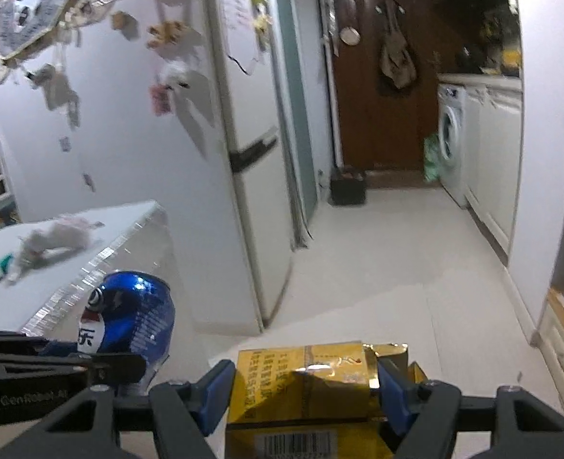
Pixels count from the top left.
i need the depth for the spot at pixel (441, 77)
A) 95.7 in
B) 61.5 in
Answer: A) 95.7 in
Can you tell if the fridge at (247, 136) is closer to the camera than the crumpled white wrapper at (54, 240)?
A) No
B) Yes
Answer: A) No
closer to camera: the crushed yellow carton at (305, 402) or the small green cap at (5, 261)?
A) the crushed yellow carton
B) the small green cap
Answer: A) the crushed yellow carton
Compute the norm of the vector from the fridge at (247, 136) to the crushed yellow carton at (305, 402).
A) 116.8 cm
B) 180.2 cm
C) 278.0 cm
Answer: A) 116.8 cm
